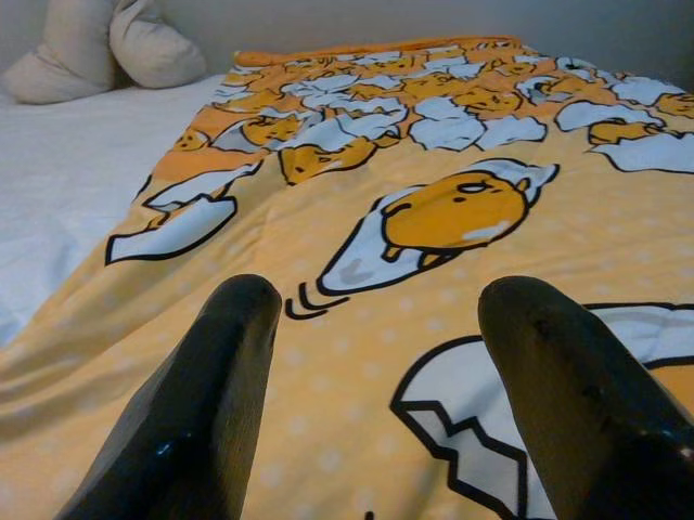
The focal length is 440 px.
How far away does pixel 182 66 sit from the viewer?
109.2 centimetres

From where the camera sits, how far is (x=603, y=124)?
0.563 m

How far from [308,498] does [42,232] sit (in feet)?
1.473

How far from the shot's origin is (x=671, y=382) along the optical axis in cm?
24.1

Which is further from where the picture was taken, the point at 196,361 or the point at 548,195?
the point at 548,195

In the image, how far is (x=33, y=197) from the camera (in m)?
0.584

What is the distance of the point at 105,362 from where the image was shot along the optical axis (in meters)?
0.290

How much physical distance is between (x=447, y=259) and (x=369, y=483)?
0.592 ft

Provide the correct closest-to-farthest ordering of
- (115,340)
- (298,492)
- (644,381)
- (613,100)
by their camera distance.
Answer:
1. (644,381)
2. (298,492)
3. (115,340)
4. (613,100)

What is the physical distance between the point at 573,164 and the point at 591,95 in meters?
0.285

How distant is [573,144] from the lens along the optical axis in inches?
20.29

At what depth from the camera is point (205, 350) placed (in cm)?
6.9

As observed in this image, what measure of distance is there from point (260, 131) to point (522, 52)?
690 millimetres

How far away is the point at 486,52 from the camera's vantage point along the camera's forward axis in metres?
1.043

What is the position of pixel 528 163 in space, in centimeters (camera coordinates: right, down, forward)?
(20.0, -10.5, 48.3)

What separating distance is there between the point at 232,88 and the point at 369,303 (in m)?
0.826

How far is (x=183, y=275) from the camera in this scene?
1.184 feet

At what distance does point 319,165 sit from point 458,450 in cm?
38.6

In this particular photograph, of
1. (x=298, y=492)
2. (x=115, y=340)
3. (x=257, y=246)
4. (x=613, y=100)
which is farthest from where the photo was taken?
(x=613, y=100)

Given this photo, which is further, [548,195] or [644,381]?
[548,195]

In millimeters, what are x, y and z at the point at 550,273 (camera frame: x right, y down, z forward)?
(148, 11, 320)

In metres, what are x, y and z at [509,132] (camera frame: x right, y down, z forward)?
(0.214, -0.166, 0.579)
